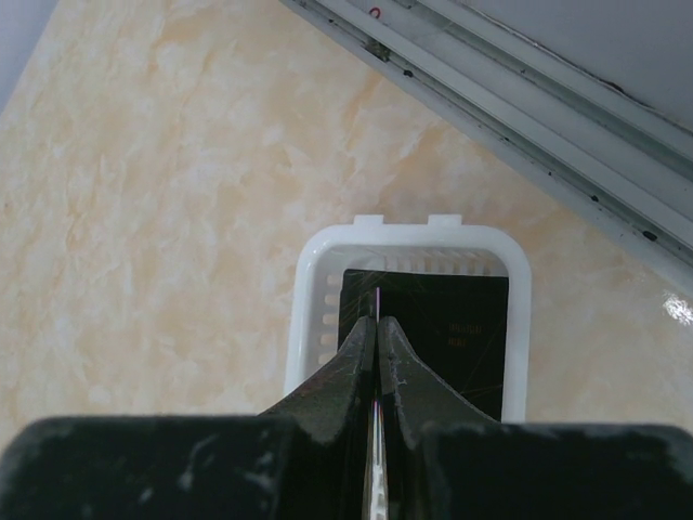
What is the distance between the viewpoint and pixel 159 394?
321 mm

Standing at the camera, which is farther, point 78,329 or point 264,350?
point 78,329

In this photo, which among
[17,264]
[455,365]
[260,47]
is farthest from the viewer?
[17,264]

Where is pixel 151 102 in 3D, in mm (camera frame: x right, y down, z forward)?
(-142, -115, 356)

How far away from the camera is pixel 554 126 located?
0.25 meters

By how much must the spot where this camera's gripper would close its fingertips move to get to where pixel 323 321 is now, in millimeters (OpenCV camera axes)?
(-21, 7, 74)

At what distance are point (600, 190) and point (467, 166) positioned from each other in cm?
6.5

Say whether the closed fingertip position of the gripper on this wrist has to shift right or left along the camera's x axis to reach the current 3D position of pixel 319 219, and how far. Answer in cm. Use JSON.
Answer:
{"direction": "left", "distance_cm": 2.5}

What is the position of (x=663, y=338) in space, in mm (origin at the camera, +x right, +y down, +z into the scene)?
(127, 31, 174)

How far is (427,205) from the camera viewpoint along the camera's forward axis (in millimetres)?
234

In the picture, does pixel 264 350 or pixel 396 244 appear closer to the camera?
pixel 396 244

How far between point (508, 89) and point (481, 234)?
0.415 feet

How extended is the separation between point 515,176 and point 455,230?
0.166 feet

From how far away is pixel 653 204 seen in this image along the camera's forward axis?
7.83 inches

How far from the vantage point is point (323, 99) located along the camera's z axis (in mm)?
275

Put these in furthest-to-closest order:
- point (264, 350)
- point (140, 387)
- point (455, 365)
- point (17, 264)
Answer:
1. point (17, 264)
2. point (140, 387)
3. point (264, 350)
4. point (455, 365)

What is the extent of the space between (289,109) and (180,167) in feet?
0.31

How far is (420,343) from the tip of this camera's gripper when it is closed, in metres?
0.06

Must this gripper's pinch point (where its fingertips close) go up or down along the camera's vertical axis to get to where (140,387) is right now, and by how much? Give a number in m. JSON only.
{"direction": "down", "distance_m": 0.065}

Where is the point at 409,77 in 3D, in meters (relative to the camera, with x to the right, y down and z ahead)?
(0.038, -0.107, 0.274)

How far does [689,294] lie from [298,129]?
217mm

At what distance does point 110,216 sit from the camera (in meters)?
0.37

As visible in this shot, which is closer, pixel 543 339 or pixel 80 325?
pixel 543 339

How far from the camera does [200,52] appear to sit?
0.33 metres

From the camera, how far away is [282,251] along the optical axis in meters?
0.28

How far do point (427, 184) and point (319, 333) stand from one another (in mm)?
91

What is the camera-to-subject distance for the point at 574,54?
0.25m
